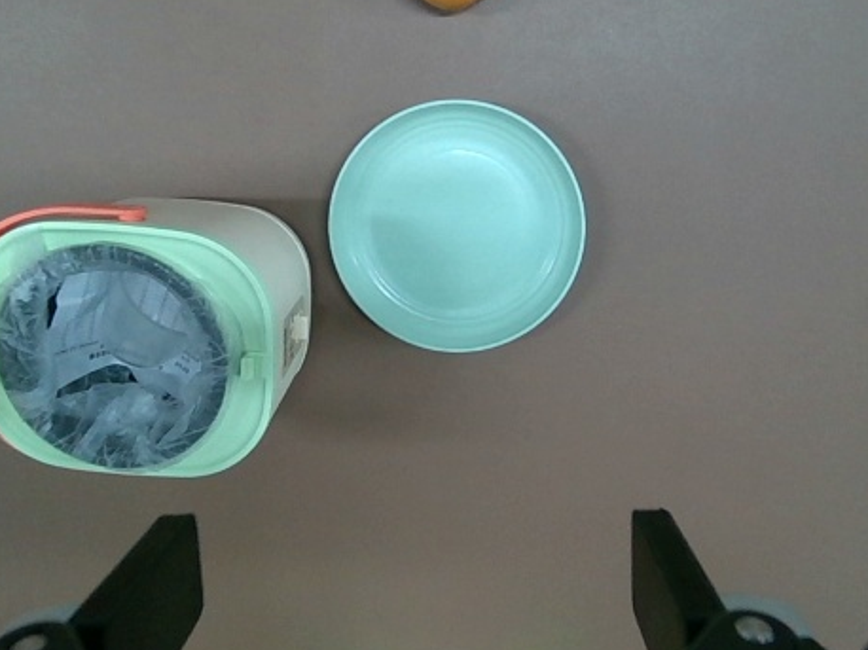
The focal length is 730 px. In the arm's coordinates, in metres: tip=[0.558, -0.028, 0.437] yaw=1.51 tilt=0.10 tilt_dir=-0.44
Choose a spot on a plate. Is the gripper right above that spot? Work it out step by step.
Plate: at (457, 222)
Spot straight below the gripper: (478, 200)
Offset right in the picture ~ -0.017 m
Offset up in the picture ~ -0.018 m
Picture right, in the arm's axes = (cos(yaw), sin(yaw)) = (cos(1.51), sin(1.51)) = (0.061, 0.998)
Picture up, in the arm's axes = (-sin(yaw), cos(yaw)) = (-0.998, 0.061)
Move = offset right * picture right + offset up * picture up = -0.017 * (0.061, 0.998) + (-0.018) * (-0.998, 0.061) = (0.017, -0.018) m
Target = tip + move = (0.558, -0.028) + (0.017, -0.018) = (0.575, -0.046) m
Length of the move = sqrt(0.017**2 + (-0.018)**2) = 0.025 m
Lined up (within 0.02 m)? 0.025 >= 0.02, so no
